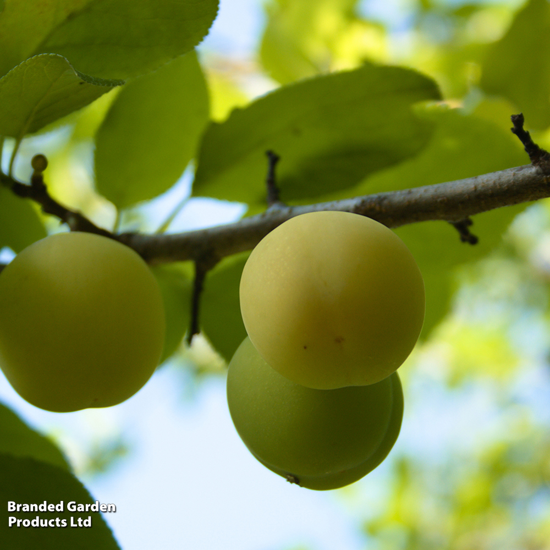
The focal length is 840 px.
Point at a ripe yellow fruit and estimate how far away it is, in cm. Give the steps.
Pixel: (332, 300)
Endpoints: (243, 270), (419, 330)
Span in the image = √((419 − 243)² + (330 − 270)²) = 186 px
Physical span ≈ 3.4 cm
Distance = focal length × physical span ÷ span in the image = 840 × 3.4 ÷ 186 = 15.4 cm
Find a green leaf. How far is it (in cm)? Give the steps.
Pixel: (317, 134)
Endpoints: (196, 174), (439, 96)
Span in the image = √((439 − 196)² + (174 − 96)²) = 255 px
Physical span ≈ 6.5 cm
Distance = focal length × physical span ÷ span in the image = 840 × 6.5 ÷ 255 = 21.4 cm
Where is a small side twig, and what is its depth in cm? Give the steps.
Pixel: (48, 202)
Endpoints: (0, 174), (113, 238)
Span in the image = √((113 − 0)² + (238 − 174)²) = 130 px
Physical span ≈ 3.0 cm
Distance = focal length × physical span ÷ span in the image = 840 × 3.0 ÷ 130 = 19.4 cm
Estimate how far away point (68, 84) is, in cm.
16.7
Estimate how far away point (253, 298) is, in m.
0.155
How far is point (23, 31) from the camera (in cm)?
17.4
